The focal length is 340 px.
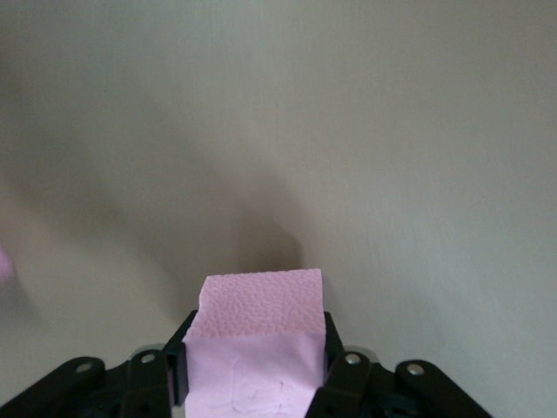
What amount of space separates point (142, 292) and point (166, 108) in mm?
108

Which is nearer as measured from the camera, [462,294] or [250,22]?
[250,22]

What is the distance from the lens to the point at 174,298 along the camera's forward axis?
201mm

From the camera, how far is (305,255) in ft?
0.631

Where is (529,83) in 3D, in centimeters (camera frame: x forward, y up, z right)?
(17.0, 6.6, 12.6)

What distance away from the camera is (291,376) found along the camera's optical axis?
12.8cm

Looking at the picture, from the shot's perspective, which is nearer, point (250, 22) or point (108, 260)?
point (250, 22)

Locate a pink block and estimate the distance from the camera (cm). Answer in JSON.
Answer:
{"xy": [258, 344], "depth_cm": 12.5}

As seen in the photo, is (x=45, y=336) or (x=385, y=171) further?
(x=45, y=336)

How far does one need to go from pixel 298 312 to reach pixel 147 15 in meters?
0.163

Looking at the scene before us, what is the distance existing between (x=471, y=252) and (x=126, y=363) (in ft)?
0.591

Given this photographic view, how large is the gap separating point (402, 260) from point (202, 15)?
16.9 cm

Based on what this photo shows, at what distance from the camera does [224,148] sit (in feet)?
0.594

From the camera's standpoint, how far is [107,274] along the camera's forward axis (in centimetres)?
19.9

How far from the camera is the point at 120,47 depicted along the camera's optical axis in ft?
0.568

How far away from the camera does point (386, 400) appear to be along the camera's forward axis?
0.103m

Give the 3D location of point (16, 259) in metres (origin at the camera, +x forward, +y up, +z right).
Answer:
(0.199, -0.028, -0.158)

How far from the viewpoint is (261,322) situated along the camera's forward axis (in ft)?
0.430
